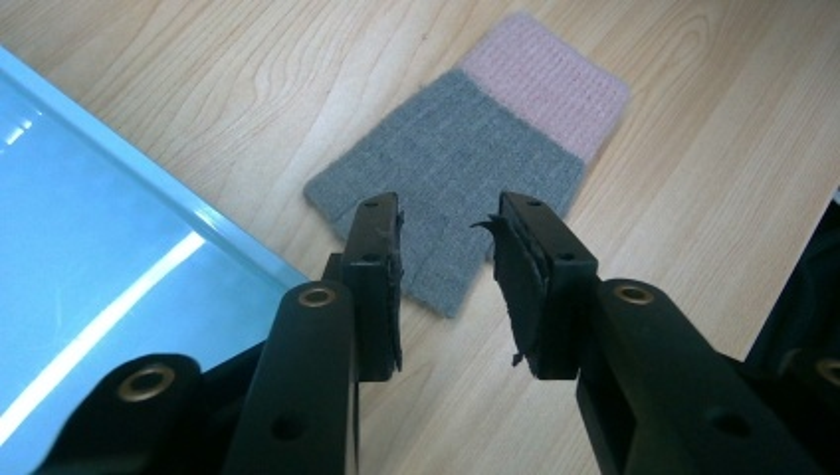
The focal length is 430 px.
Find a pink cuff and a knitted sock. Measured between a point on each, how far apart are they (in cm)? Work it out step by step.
Pink cuff: at (525, 68), depth: about 22.1 cm
Knitted sock: at (502, 129), depth: about 21.5 cm
Gap across the image: about 3.6 cm
Depth gap = 22.1 - 21.5 = 0.6 cm
Total distance = sqrt(gap across the image^2 + depth gap^2) = sqrt(3.6^2 + 0.6^2) = 3.6 cm
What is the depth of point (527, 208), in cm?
10.0
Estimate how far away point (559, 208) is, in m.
0.212
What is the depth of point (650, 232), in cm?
22.4
